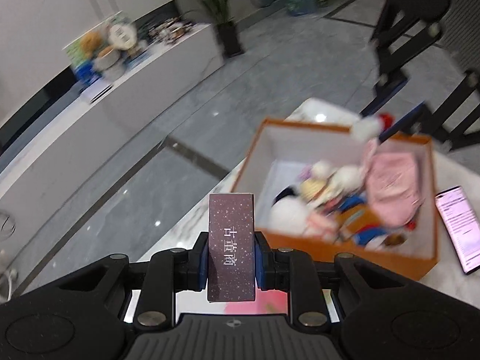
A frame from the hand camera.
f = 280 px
**Please estimate how far the long maroon speckled carton at pixel column 230, row 274 lies from the orange container at pixel column 283, row 146. Give it in centimeters.**
42.0 centimeters

**I need the width of the long maroon speckled carton. Give it in centimeters.**
2.1 centimeters

**How much distance separates the camera from the orange container, in centimeters?**
51.5 centimeters

**How far away from the viewer does the long maroon speckled carton sit, in centimeters?**
11.7 centimeters

